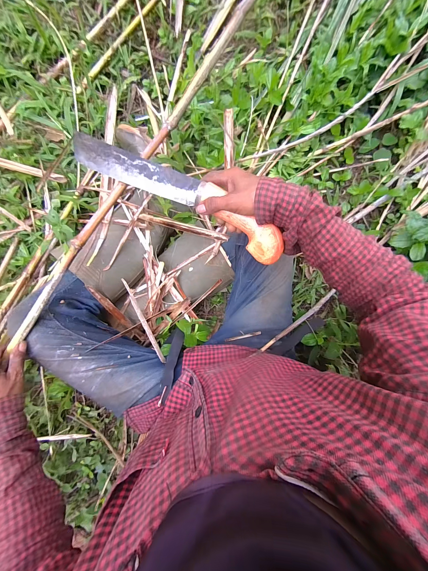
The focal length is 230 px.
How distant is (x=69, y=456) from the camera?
0.566 m

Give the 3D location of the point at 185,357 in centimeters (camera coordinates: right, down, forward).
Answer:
(-5.4, 13.7, 41.7)

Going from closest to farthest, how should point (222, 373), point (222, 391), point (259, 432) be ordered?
point (259, 432)
point (222, 391)
point (222, 373)

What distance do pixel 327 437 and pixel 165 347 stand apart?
1.205 ft

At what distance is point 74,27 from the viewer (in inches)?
23.52

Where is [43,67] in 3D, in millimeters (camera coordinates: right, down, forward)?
(-421, -534, 585)

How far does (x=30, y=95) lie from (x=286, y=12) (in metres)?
0.663

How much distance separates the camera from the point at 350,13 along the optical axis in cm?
54.5

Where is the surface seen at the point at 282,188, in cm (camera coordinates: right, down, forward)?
(8.5, -12.0, 29.1)

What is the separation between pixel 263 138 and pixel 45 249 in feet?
1.821

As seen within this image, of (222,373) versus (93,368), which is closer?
(222,373)

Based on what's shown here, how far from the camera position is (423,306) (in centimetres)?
24.4

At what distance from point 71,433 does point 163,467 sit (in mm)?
545

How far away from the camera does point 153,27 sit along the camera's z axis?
61.1 cm

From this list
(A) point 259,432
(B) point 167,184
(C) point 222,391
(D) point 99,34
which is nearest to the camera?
(A) point 259,432

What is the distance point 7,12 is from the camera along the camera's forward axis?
0.560 m

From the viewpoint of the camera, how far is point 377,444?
0.488ft

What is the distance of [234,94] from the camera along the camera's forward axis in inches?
21.46

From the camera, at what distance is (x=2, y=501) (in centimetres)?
27.3

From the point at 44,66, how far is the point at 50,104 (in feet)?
0.343

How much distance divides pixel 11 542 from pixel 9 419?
142mm

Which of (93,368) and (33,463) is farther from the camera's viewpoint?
(93,368)
